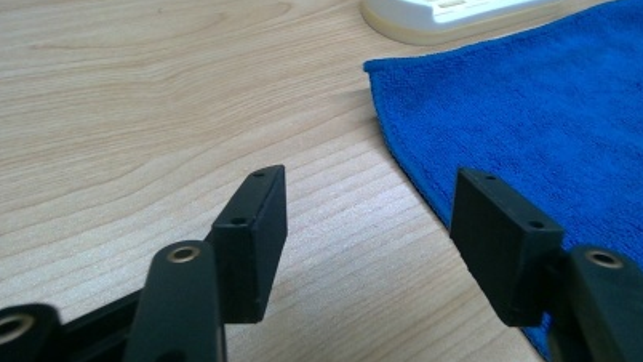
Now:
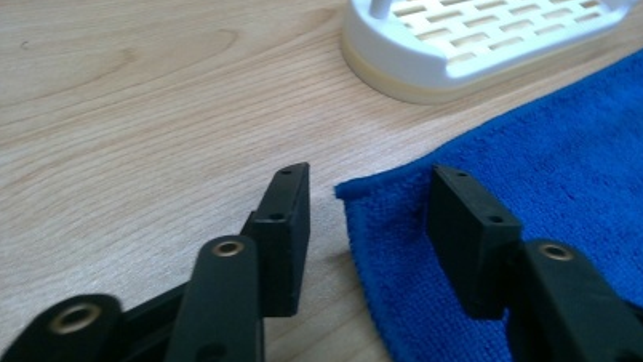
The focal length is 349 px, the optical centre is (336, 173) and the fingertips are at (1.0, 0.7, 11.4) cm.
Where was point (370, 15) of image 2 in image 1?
out of view
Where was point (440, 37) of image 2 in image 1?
[430, 2]
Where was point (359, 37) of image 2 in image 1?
out of view
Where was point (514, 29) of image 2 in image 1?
out of view
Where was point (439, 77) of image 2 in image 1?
[428, 22]
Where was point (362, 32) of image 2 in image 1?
out of view
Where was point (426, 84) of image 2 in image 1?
[419, 27]
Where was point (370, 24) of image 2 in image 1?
out of view
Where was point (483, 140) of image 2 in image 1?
[460, 57]
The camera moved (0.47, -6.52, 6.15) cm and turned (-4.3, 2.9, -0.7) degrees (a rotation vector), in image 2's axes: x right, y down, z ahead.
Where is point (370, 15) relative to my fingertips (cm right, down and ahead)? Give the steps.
In image 1: out of view, so can't triangulate
Estimated depth ≈ 13.4 cm
Right of the camera = (x − centre x) × depth / focal length = (370 − 336) × 13.4 / 349 = 1.3 cm
Down from the camera = (y − centre y) × depth / focal length = (15 − 173) × 13.4 / 349 = -6.1 cm
Offset = (right, down, depth) − fingertips = (1.3, -6.1, 13.4) − (1.0, 0.7, 11.4) = (0.3, -6.8, 2.0) cm
Between the fingers? no
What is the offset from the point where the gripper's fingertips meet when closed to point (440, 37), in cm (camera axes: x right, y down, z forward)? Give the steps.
In image 1: (430, 2)
Lens distortion: small
Corrected for the turn = (430, 2) rotated by (4.3, -2.9, 0.7) degrees = (417, -28)
Parallax in y = -28 − 37 = -65 px
Pixels from centre = -28 − 173 = -201 px
Depth = (focal length × move down − pixels from centre × move ahead) / parallax = (349 × (-6.52) − (-201) × 6.15) / (-65) = (-2275.48 − (-1236.15)) / (-65) = -1039.33 / (-65) = 16.0 cm
Right of the camera = (x − centre x) × depth / focal length = (440 − 336) × 16.0 / 349 = 4.8 cm
Down from the camera = (y − centre y) × depth / focal length = (37 − 173) × 16.0 / 349 = -6.2 cm
Offset = (right, down, depth) − fingertips = (4.8, -6.2, 16.0) − (1.0, 0.7, 11.4) = (3.8, -6.9, 4.6) cm
Between the fingers? no
